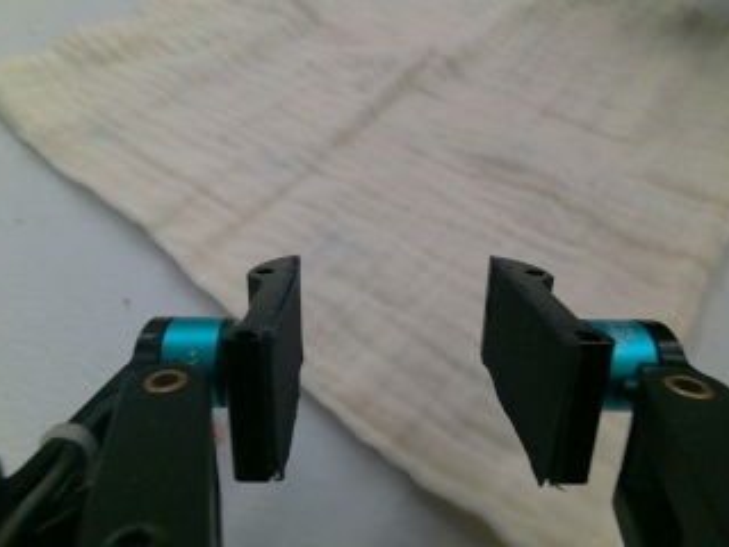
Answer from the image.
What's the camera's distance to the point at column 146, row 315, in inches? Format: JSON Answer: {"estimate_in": 5.9}
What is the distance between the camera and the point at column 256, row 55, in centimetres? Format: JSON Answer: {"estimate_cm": 23.3}
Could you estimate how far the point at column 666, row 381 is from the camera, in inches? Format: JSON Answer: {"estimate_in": 2.8}
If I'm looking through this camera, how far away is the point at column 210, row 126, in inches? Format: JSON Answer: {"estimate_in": 8.0}
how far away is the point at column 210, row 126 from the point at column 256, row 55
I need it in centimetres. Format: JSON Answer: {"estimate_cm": 5.4}
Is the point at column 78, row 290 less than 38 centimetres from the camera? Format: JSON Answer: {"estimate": true}
